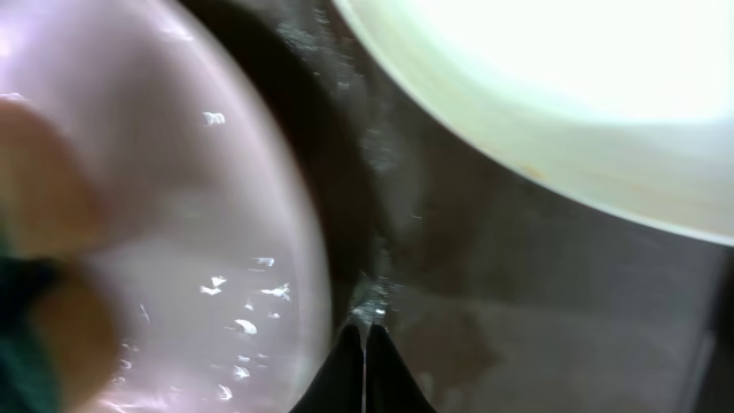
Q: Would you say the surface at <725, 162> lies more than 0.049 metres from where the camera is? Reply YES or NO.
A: YES
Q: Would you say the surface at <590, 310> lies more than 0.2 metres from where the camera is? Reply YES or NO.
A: NO
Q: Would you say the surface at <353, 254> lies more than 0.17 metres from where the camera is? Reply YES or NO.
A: NO
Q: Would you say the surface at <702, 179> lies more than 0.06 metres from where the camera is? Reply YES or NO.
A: YES
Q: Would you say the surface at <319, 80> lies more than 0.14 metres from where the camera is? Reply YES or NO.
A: NO
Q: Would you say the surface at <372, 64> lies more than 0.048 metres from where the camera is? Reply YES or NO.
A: YES
